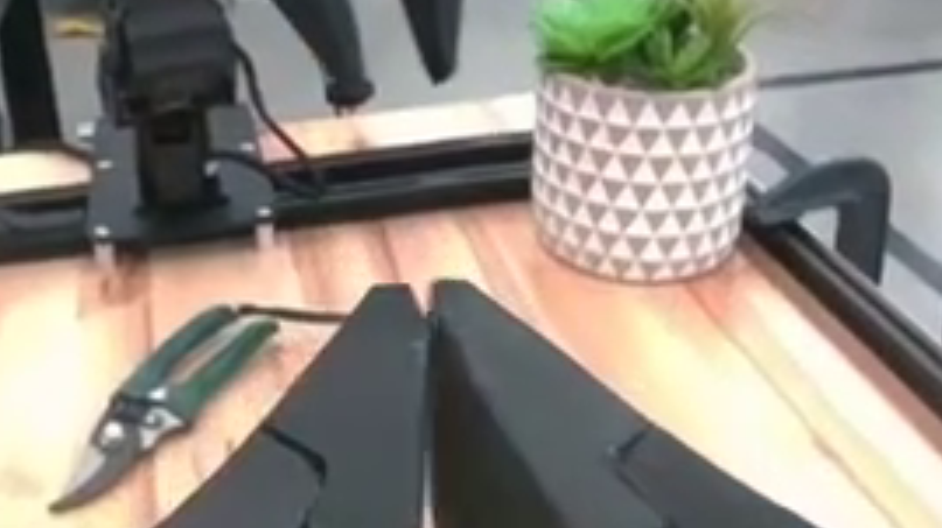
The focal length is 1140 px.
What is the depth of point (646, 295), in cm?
67.8
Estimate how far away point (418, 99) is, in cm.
329.5
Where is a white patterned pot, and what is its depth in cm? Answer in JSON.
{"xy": [642, 148], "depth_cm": 65.4}
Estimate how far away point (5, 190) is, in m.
0.821
